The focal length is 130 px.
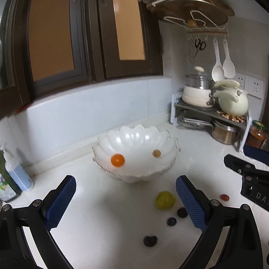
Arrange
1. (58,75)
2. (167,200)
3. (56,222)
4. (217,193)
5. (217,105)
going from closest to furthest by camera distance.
(56,222)
(167,200)
(217,193)
(58,75)
(217,105)

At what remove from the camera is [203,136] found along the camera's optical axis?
1.805 feet

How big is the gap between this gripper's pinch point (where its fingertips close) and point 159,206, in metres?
0.188

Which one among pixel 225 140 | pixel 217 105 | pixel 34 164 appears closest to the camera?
pixel 34 164

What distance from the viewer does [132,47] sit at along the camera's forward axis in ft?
1.694

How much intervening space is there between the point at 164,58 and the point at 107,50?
329mm

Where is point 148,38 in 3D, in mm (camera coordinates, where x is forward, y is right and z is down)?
(520, 83, -496)

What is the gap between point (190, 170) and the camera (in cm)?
37.3

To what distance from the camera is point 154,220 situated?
242mm

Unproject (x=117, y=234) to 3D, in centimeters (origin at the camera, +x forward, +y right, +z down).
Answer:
(21.4, -3.3, 21.7)

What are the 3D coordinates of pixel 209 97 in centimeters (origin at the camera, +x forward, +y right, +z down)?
(48.6, 34.1, -16.7)

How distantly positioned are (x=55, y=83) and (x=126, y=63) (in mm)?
321

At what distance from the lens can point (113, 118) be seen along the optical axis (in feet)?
1.679

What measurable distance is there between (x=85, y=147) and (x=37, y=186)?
0.794 ft

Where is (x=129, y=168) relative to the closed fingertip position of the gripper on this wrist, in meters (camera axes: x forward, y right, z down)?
(0.265, -0.007, 0.066)

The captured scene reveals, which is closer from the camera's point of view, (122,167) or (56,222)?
(56,222)

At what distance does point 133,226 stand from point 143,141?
32.3cm

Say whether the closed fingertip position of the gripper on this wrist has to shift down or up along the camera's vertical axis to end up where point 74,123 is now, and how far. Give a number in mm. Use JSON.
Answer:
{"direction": "up", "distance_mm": 80}

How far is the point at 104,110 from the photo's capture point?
18.64 inches

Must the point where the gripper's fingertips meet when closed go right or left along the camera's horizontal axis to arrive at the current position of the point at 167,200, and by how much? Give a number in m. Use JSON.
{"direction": "right", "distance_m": 0.084}

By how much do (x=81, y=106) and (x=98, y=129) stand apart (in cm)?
12.0

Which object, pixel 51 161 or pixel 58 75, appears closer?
pixel 51 161

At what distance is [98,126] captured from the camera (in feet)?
1.585

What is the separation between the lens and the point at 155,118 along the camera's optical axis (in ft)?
2.106

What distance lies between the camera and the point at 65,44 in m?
0.389

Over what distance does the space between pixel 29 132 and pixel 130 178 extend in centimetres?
36.4

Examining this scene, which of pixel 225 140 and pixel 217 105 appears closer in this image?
pixel 225 140
